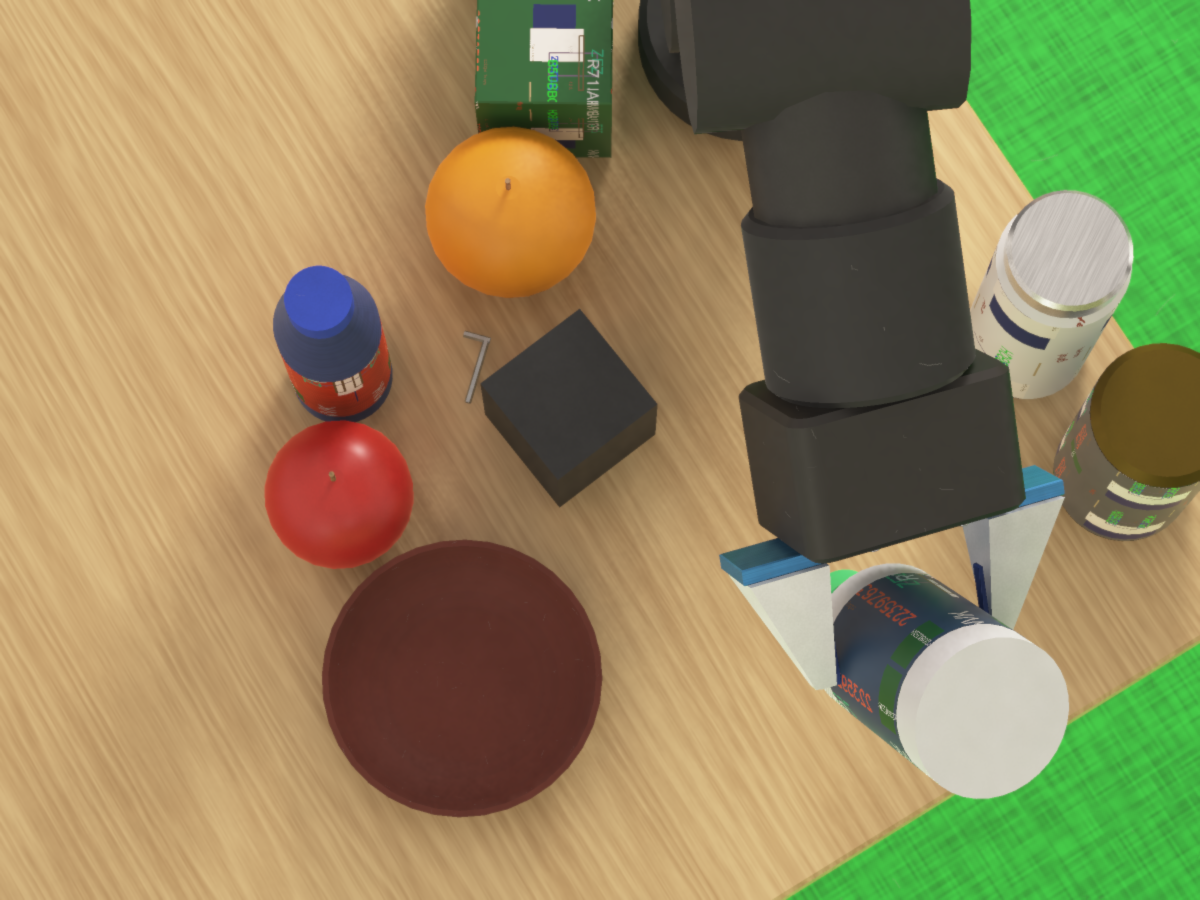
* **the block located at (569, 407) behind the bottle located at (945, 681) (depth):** 0.4 meters
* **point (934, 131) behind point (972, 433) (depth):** 0.5 meters
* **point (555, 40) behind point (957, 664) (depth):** 0.4 meters
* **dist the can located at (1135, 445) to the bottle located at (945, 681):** 0.4 meters
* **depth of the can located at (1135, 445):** 1.3 meters
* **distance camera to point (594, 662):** 1.4 meters
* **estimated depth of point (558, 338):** 1.4 meters
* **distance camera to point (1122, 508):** 1.4 meters
